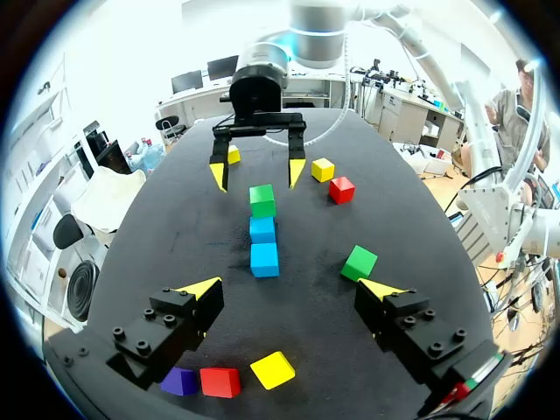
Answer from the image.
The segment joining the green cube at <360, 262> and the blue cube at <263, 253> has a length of 0.11 metres.
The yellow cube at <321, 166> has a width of 0.04 metres.
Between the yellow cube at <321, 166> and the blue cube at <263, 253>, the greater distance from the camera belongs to the yellow cube.
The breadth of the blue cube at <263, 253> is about 0.03 metres.
